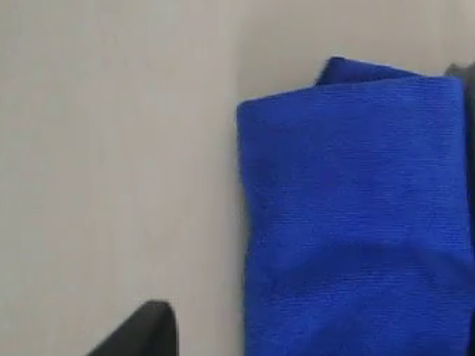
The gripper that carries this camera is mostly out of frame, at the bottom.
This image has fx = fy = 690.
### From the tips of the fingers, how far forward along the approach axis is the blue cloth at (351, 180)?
Approx. 5.0 inches

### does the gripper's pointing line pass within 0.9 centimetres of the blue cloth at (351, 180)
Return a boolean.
False

